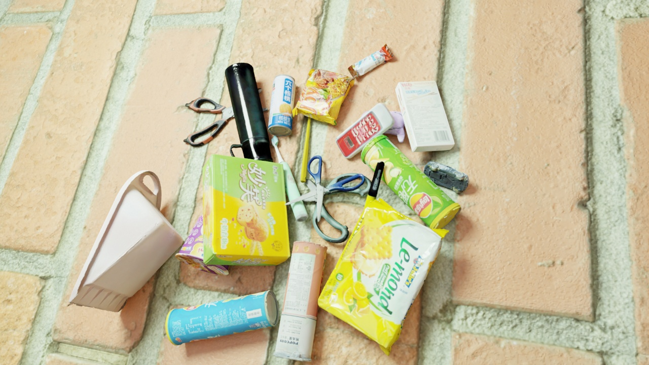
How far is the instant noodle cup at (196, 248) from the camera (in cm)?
95.7
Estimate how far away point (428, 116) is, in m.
0.94
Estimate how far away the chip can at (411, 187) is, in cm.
91.0
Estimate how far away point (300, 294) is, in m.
0.85
